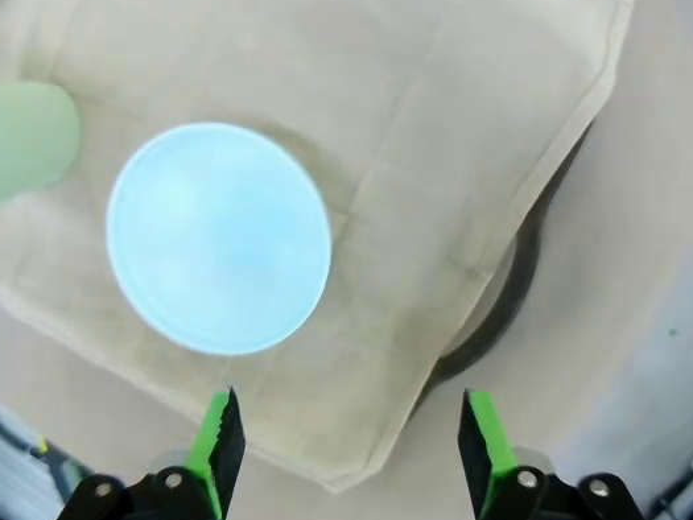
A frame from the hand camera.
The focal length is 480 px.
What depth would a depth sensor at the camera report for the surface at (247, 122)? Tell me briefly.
9.7 inches from the camera.
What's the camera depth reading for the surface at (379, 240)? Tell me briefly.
10.1 inches.
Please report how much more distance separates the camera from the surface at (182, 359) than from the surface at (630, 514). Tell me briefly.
The surface at (182, 359) sits 8.0 inches further back.
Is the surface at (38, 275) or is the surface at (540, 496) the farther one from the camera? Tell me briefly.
That would be the surface at (38, 275).
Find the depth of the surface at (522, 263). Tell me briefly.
I'd estimate 9.1 inches.
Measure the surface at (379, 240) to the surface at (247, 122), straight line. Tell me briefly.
Around 3.8 inches.
